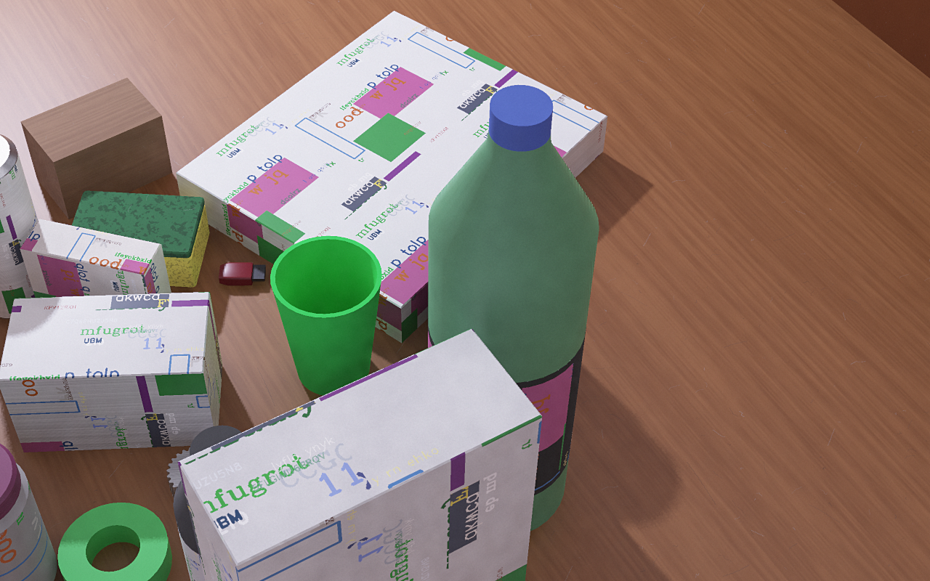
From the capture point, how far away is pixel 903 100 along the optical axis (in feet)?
3.749

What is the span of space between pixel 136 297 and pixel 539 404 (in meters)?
0.283

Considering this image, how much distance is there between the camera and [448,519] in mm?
673

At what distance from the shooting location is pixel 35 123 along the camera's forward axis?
101.4 centimetres

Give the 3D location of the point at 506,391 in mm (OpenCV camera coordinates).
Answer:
(20, 49, 663)

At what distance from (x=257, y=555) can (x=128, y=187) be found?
1.685 ft

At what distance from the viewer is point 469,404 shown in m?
0.658

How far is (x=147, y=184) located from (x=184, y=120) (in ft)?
0.249

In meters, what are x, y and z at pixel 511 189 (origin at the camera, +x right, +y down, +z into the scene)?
(0.023, -0.048, 0.664)

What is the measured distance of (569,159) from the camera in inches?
41.12

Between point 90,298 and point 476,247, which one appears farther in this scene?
point 90,298

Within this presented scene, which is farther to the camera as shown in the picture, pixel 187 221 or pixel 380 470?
pixel 187 221

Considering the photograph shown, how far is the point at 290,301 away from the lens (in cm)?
90.5

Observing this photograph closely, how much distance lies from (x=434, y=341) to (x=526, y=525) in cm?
11.1

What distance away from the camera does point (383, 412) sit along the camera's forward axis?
25.74 inches

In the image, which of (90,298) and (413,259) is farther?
(413,259)

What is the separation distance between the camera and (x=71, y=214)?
3.375ft
